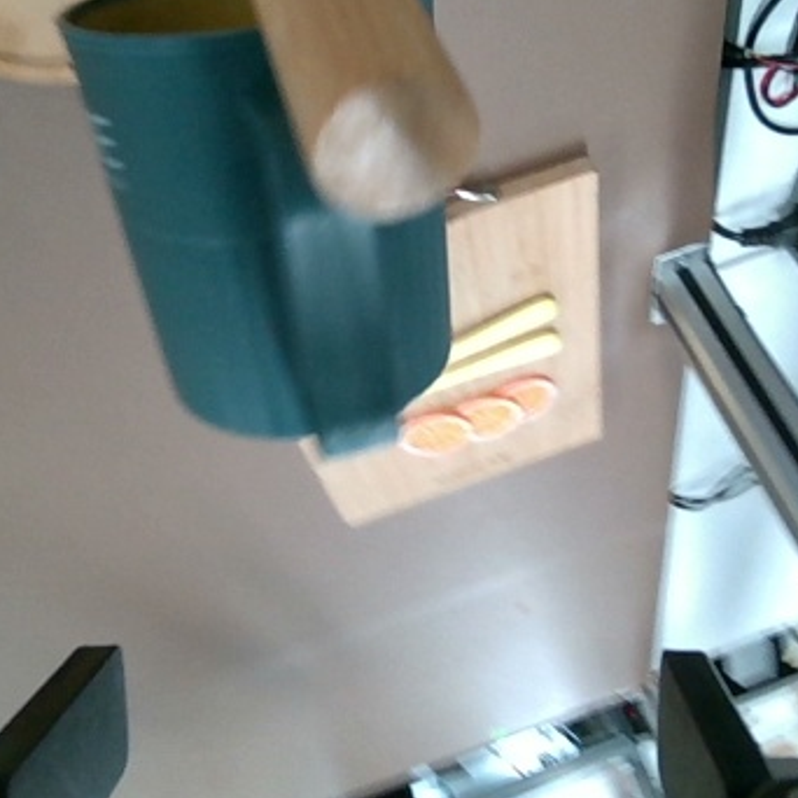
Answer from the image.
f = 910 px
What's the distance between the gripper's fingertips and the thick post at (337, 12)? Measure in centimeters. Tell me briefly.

About 11.7 centimeters from the thick post at (337, 12).

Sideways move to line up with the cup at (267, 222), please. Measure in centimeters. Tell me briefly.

Approximately 2.0 centimeters left.

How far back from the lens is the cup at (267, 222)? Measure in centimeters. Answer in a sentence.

That's 15.3 centimeters.

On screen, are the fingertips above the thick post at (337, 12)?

No.

